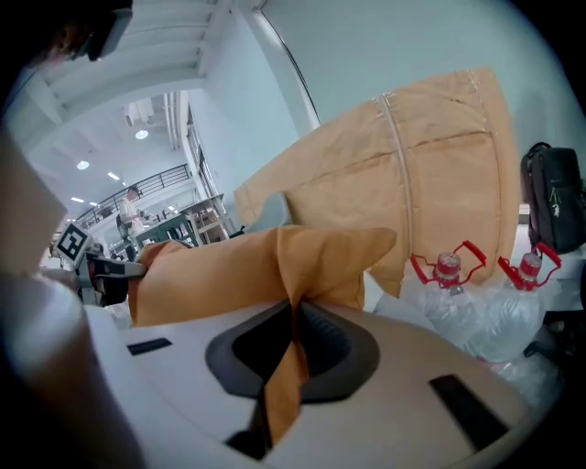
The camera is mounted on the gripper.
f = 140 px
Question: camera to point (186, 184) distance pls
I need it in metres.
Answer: 4.813 m

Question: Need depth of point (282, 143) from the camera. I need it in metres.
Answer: 0.763 m

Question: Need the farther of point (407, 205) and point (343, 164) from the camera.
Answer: point (343, 164)

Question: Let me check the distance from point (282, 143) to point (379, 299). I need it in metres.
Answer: 0.894 m

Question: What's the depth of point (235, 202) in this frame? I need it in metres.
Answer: 1.575 m

